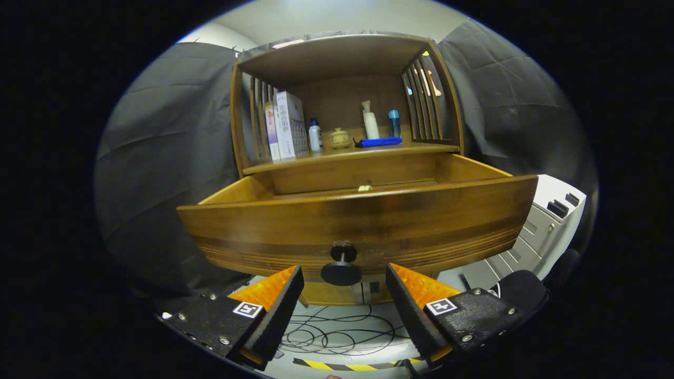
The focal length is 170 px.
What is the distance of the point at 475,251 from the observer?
6.63 inches

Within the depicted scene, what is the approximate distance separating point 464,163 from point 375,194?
0.264 m

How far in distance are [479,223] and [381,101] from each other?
639mm

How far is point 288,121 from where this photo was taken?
44.4 centimetres

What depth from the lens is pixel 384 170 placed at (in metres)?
0.446

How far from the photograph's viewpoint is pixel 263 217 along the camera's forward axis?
17.2 cm

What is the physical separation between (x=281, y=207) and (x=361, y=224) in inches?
3.20

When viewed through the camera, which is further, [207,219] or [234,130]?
[234,130]

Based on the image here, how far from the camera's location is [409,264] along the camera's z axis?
18.1cm

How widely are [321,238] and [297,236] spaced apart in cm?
2.7

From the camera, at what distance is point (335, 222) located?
16.6cm

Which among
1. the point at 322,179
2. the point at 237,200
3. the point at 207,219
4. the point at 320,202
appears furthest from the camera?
the point at 322,179

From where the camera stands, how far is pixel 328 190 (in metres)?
0.484

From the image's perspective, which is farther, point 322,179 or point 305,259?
point 322,179

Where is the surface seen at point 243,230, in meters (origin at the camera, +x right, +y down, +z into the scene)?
(-0.123, 0.049, 0.185)

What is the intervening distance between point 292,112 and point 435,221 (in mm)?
520

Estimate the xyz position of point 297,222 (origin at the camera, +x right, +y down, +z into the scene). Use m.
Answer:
(-0.046, 0.031, 0.170)

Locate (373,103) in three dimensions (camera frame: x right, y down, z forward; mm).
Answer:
(126, -424, 588)

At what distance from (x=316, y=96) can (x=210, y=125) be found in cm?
68.0

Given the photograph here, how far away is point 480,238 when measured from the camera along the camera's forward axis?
16.2 centimetres

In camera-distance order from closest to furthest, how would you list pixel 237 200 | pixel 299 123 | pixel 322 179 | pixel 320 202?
pixel 320 202 < pixel 237 200 < pixel 322 179 < pixel 299 123

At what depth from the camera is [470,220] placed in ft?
0.501

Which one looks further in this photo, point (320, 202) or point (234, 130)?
point (234, 130)
